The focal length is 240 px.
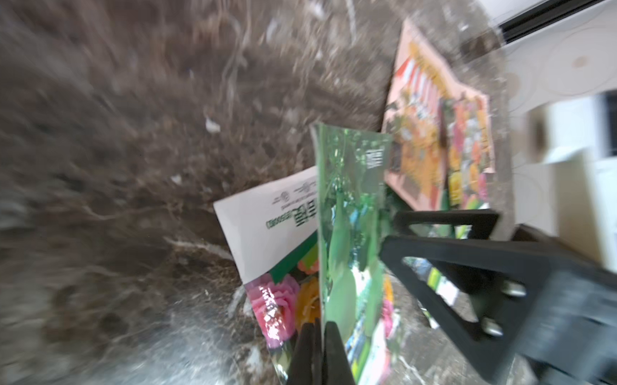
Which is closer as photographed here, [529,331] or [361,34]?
[529,331]

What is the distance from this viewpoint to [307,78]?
16.6cm

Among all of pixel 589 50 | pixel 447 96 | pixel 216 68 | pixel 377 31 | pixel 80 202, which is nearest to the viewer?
pixel 80 202

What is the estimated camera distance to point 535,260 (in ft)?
0.33

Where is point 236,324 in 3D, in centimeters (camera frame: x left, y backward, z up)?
(3.8, -12.7, -6.6)

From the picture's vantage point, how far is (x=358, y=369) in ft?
0.51

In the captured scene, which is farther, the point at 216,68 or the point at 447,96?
the point at 447,96

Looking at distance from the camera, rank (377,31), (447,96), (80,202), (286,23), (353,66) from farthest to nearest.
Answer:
1. (447,96)
2. (377,31)
3. (353,66)
4. (286,23)
5. (80,202)

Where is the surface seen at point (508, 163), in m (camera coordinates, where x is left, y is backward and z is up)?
(-0.367, -0.425, 0.049)

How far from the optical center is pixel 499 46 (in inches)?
16.80

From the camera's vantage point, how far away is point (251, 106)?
14.0 centimetres

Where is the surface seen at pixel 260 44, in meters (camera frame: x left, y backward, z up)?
(0.028, -0.147, 0.083)

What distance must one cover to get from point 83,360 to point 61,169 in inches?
2.72

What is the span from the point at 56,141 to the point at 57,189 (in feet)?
0.06

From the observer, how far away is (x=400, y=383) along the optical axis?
0.21 meters

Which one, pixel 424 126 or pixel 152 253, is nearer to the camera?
pixel 152 253

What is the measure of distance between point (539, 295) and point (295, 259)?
0.12 m

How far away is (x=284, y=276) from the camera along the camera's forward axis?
14.2cm

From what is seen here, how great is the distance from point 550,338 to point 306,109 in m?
0.17

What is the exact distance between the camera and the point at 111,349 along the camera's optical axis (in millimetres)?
99

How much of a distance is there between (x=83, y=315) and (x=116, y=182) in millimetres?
50

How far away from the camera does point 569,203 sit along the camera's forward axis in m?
0.13

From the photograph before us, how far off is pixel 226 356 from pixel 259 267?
4.4cm
